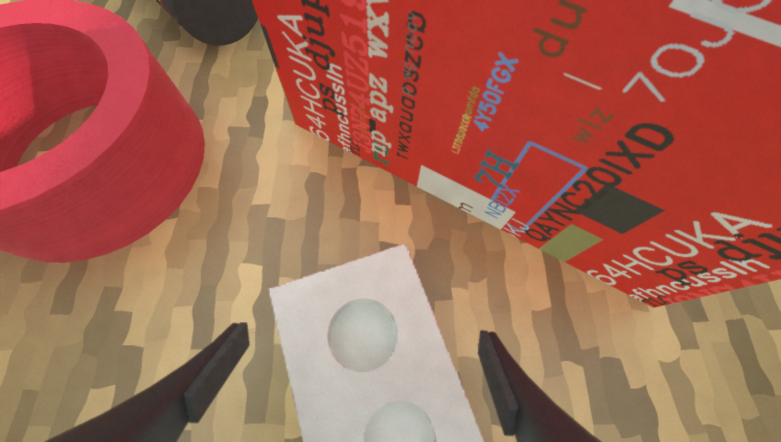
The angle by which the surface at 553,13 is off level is 90 degrees.
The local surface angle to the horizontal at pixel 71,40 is 90 degrees.
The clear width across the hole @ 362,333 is 2.6 cm.
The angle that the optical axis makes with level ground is 67 degrees.
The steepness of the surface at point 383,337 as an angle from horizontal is 0 degrees.
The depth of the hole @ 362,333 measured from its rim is 1.0 cm.
